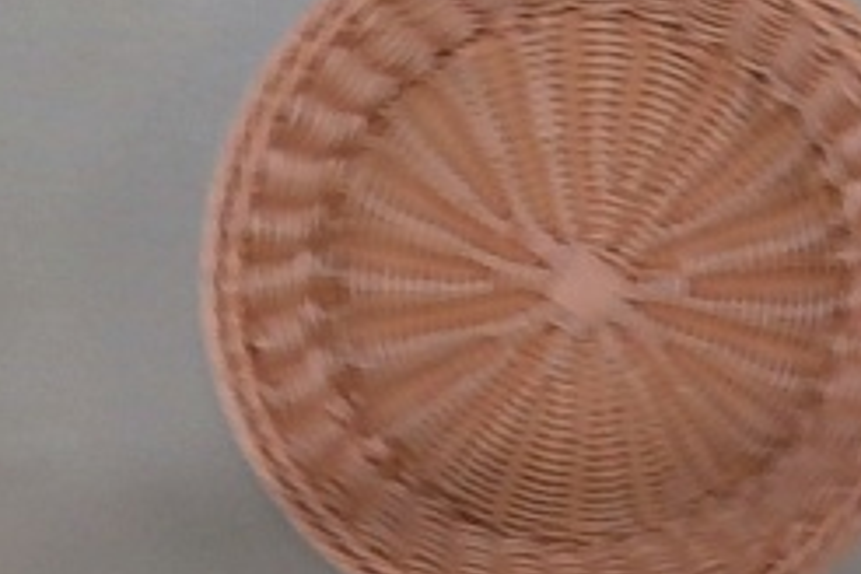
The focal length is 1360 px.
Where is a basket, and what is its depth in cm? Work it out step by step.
Position in the image: (586, 222)
Edge pixels: (315, 543), (852, 6)
Size in the image = sqrt((852 - 315)^2 + (543 - 6)^2) = 759 px
Actual size ≈ 29.1 cm
Depth = focal length * actual size / size in the image = 1360 * 29.1 / 759 = 52.1 cm
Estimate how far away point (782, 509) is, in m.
0.569
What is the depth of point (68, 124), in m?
0.560
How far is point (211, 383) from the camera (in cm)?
58.7
